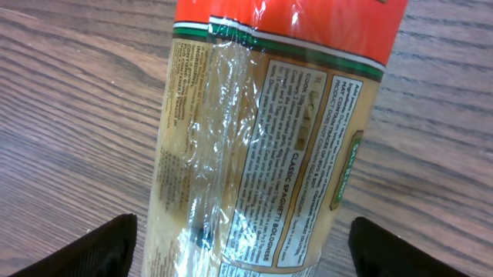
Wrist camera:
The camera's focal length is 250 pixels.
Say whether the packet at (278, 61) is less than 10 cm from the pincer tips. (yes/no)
yes
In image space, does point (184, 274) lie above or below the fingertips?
below
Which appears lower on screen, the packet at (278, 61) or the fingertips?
the fingertips
